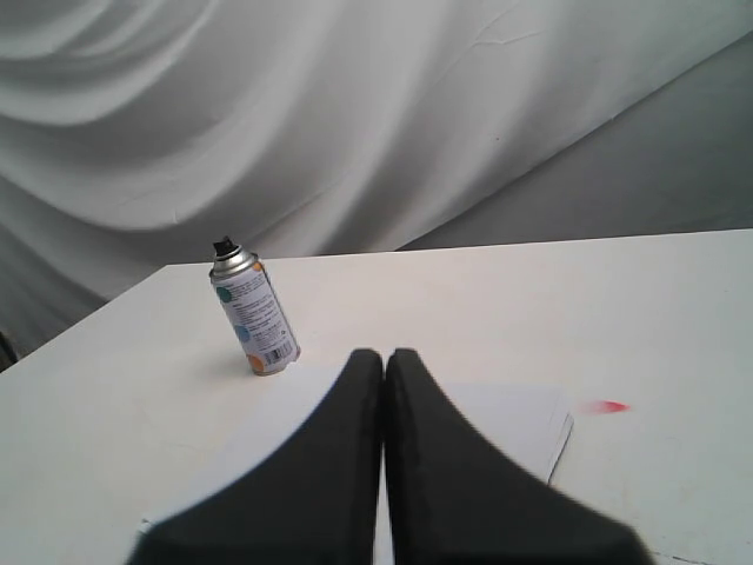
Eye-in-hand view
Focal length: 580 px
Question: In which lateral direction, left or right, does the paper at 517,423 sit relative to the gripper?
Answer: right

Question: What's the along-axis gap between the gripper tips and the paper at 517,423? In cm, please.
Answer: 28.2

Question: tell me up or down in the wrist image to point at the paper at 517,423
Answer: down

